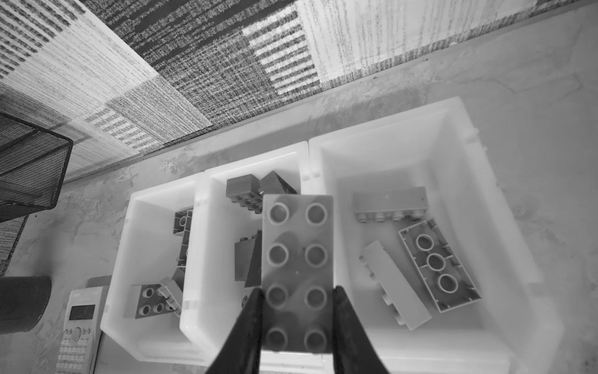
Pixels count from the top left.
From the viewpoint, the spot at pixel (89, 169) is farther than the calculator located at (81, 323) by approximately 18.1 centimeters.
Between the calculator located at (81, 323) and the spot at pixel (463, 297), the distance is 50.2 centimeters.
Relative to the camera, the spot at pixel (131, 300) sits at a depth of 23.0 centimeters.
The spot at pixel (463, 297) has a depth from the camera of 17.0 centimeters.
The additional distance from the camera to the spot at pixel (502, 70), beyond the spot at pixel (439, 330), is 4.7 centimeters.
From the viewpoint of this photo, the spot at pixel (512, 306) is 12.5 centimeters away.
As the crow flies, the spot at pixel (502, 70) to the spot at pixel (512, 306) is 22.8 centimeters.
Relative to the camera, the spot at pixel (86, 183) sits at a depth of 48.6 centimeters.
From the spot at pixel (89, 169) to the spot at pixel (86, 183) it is 3.7 centimeters.
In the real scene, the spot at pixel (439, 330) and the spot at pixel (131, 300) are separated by 30.8 centimeters, point to point.
